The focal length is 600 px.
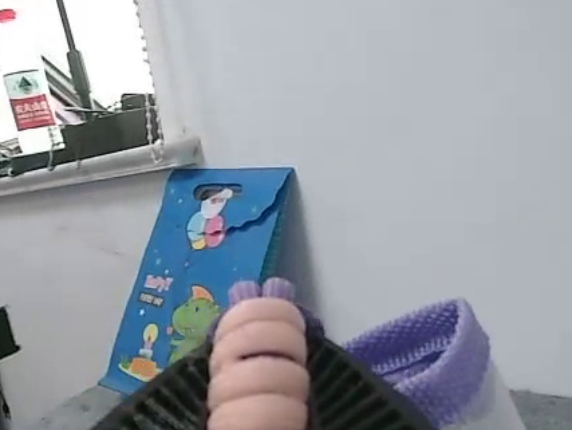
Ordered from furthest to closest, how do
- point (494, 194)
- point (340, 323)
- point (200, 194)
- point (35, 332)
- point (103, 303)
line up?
point (35, 332) → point (103, 303) → point (200, 194) → point (340, 323) → point (494, 194)

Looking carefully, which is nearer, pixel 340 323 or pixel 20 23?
pixel 340 323

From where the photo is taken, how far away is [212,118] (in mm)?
655

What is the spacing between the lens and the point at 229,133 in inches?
25.44

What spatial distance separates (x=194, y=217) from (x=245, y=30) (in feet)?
0.65

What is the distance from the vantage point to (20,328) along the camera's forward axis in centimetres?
110.9

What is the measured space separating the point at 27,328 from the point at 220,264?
0.64m

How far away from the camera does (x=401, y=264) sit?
1.837ft

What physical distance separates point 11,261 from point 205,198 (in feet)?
1.85

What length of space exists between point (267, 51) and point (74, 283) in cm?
53.6

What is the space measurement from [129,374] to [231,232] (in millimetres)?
186

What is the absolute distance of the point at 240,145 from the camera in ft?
2.11

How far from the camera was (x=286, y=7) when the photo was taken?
557mm

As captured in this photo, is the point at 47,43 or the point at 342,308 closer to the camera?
the point at 342,308

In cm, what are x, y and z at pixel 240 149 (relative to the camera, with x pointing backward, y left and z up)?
(-64.4, 4.8, 7.0)

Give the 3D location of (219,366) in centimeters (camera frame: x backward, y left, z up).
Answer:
(-10.9, 1.2, -2.7)

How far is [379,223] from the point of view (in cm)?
56.1

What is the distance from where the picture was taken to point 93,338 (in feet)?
3.12

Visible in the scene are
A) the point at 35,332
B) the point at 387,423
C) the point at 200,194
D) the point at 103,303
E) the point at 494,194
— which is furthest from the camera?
the point at 35,332

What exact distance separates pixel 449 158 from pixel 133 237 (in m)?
0.46

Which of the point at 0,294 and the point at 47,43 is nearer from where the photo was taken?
the point at 47,43

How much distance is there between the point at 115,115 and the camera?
759mm

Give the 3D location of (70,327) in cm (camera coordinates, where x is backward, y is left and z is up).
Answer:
(-99.1, 34.6, -18.1)
